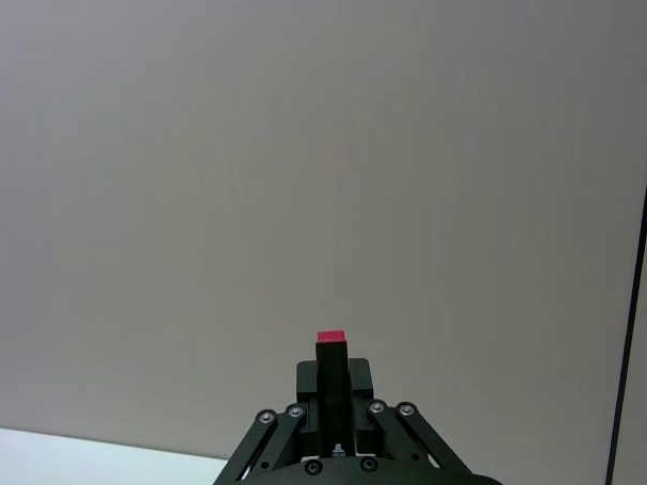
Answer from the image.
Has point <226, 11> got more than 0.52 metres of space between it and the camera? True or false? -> false
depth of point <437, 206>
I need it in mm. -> ~295 millimetres
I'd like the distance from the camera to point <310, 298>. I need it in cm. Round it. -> ~34 centimetres
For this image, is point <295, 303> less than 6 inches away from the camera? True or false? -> false
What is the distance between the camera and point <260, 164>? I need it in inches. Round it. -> ~13 inches
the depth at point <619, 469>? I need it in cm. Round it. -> ~32 centimetres
